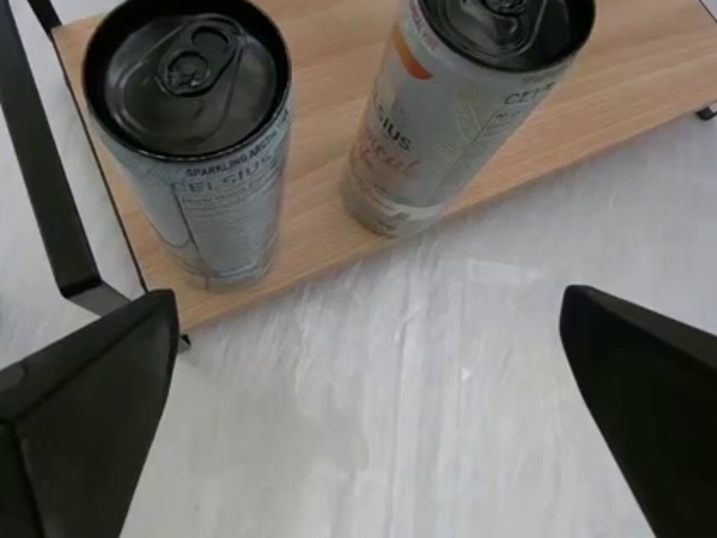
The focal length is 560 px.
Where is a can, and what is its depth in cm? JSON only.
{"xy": [492, 31], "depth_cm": 16.2}
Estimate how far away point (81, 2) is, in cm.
38.1
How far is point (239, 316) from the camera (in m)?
0.322
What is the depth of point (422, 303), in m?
0.334
